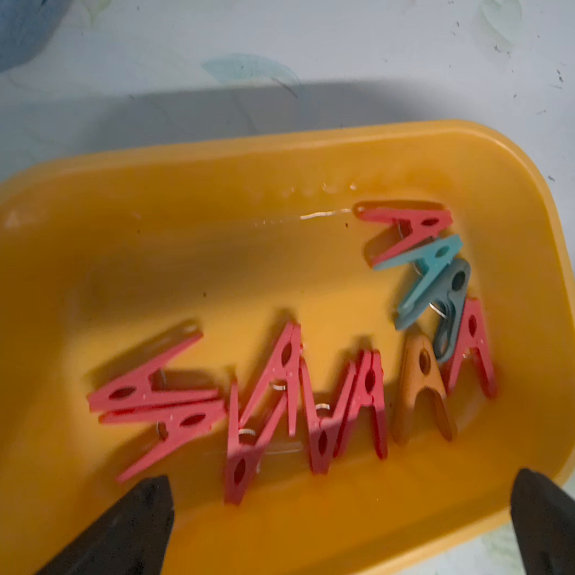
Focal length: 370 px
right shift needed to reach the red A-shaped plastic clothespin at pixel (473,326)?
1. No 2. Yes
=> 2.
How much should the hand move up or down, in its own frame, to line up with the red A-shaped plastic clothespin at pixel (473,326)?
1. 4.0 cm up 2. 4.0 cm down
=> 2.
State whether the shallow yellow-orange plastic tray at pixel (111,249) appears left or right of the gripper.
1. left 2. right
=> 1.
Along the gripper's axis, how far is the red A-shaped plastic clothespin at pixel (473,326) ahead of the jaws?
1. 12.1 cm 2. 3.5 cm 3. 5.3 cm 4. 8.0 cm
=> 1.
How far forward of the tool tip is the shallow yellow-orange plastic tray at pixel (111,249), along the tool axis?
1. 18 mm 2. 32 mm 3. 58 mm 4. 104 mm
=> 4.
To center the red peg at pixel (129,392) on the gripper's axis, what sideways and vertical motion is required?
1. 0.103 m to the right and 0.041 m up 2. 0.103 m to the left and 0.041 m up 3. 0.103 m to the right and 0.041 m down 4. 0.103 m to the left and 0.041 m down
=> 4.
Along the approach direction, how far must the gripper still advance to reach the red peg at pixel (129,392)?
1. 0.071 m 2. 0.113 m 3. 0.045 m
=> 1.
